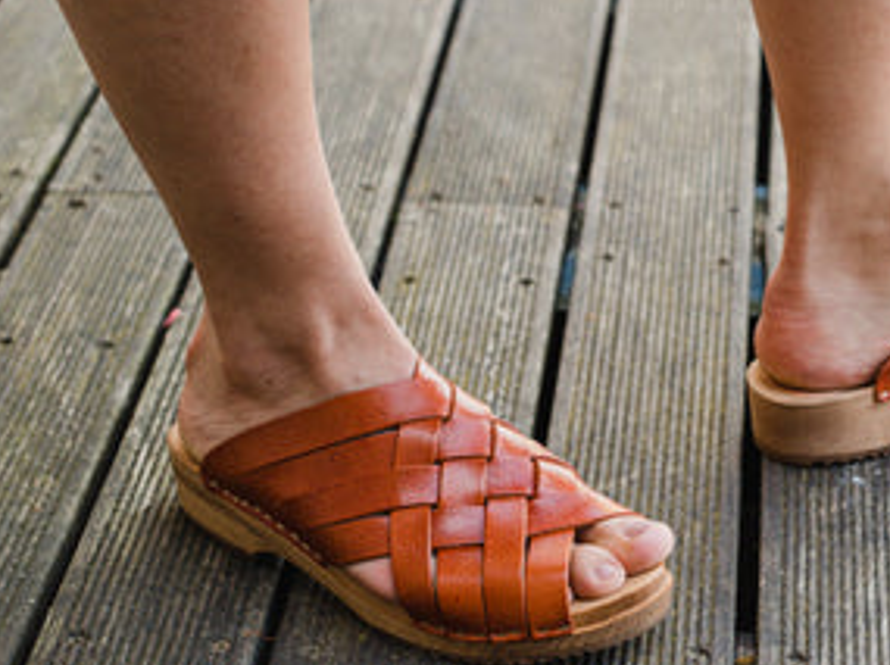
1. For a 0.3 m opening, is the woven leather sandal near 426,519 narrow enough?
A. No
B. Yes
B
2. How long is it, the woven leather sandal near 426,519?
A. 0.24 m
B. 0.14 m
A
3. From this vantage point, how far off is the woven leather sandal near 426,519?
A. 2.21 m
B. 0.78 m
C. 0.47 m
D. 1.31 m
D
